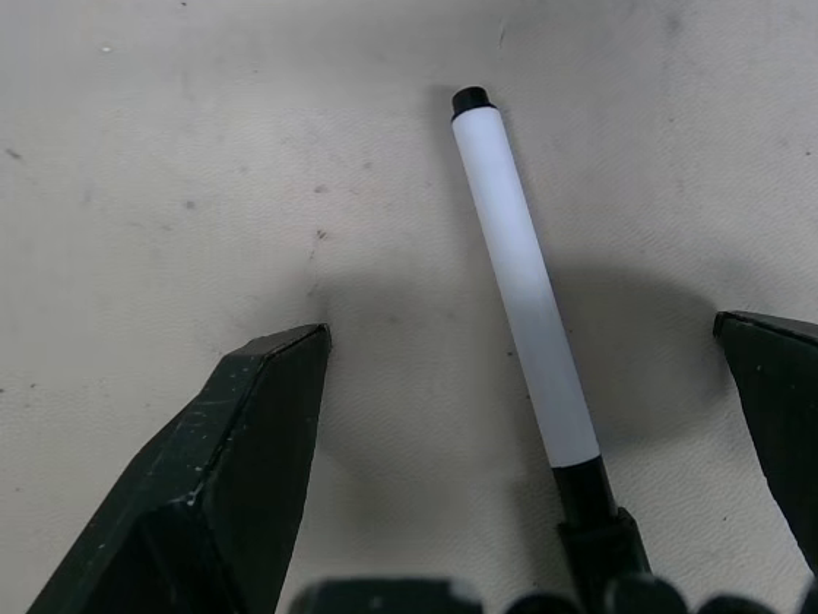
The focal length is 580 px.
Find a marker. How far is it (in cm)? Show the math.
Position in the image: (541, 338)
Endpoints: (457, 92), (610, 569)
Span in pixels = sqrt((610 - 457)**2 + (569 - 92)**2) = 501 px
Physical span ~ 8.7 cm
Depth = focal length * physical span / span in pixels = 580 * 8.7 / 501 = 10.1 cm
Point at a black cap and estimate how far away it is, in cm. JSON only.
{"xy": [472, 97], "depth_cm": 10.6}
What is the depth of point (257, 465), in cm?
6.9
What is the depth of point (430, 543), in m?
0.101
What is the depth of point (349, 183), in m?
0.110
